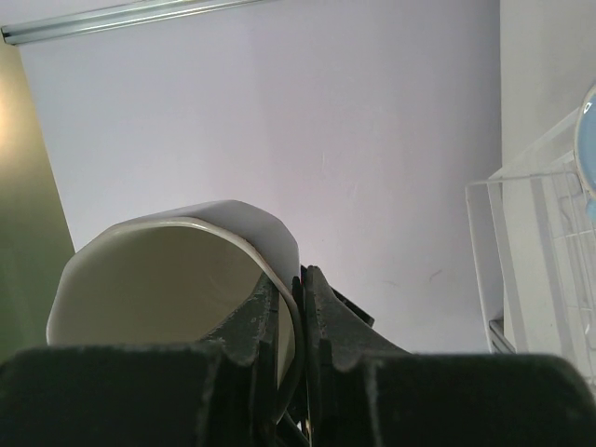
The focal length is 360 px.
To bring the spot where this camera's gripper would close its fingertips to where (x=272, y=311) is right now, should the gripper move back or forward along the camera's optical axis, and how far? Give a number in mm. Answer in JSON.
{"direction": "back", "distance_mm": 54}

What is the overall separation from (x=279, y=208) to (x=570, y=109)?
519 mm

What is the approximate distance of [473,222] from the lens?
75.1cm

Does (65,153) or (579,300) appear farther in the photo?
(65,153)

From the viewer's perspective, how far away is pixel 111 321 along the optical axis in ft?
0.434

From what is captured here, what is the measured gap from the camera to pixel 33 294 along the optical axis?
4.832ft

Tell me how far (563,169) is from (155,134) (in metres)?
0.726

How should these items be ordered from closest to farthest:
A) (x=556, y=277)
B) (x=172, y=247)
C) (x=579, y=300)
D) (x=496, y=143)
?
(x=172, y=247) → (x=579, y=300) → (x=556, y=277) → (x=496, y=143)

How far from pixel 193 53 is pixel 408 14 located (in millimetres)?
423

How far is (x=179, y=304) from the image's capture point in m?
0.151

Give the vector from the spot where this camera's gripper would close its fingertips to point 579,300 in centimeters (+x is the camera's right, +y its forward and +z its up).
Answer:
(37.5, 33.2, -8.6)

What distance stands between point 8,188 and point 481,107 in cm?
160.6

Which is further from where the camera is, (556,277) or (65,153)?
(65,153)

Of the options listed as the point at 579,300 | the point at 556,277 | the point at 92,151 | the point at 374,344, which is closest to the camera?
the point at 374,344

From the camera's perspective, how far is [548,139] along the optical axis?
1.649ft

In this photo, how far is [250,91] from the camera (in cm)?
73.2

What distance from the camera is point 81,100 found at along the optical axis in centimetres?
75.6

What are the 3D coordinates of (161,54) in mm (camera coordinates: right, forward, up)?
(-280, 724, 339)

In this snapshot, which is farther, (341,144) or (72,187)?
(72,187)

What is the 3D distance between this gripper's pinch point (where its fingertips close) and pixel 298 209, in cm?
63.4

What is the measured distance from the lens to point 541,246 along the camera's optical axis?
1.838ft

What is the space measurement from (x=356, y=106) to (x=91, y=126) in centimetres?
55.8

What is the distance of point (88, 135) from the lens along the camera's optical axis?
77.2 centimetres

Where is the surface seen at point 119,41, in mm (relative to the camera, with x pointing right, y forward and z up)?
(-364, 723, 365)

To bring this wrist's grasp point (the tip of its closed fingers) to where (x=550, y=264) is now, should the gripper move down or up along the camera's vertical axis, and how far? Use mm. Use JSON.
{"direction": "down", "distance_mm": 44}

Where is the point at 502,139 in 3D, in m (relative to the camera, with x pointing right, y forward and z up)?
(0.368, 0.660, 0.154)

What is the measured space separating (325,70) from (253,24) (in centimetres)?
16.4
